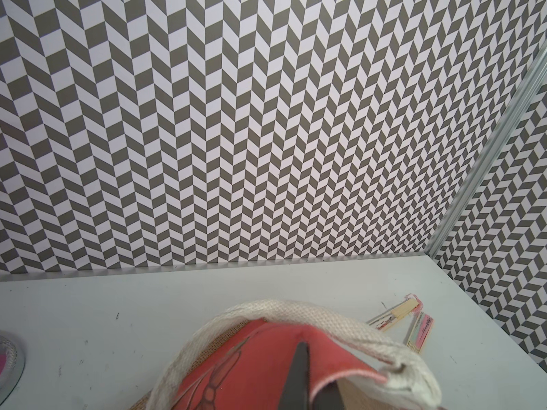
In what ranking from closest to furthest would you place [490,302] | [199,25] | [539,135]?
1. [199,25]
2. [539,135]
3. [490,302]

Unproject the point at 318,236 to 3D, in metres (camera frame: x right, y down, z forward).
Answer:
(0.128, 0.084, 0.622)

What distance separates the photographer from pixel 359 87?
1.494ft

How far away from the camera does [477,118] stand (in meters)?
0.554

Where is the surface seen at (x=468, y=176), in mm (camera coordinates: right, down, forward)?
(597, -83, 647)

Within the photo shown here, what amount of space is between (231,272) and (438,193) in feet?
2.091

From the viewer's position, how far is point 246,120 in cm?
44.0

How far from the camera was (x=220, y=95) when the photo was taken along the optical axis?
413 millimetres

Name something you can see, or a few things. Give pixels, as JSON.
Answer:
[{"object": "rope handle", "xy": [270, 312]}]

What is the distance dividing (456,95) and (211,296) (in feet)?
2.312

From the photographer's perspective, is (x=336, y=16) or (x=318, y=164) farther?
(x=318, y=164)

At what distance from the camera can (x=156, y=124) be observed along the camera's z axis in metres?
0.415

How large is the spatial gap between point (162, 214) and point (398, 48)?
0.558 metres

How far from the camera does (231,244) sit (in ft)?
1.861

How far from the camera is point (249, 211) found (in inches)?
21.04

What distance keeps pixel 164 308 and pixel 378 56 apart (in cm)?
61.8

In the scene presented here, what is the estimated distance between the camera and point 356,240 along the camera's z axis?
2.175 feet

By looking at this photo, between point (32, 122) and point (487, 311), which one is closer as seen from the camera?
point (32, 122)
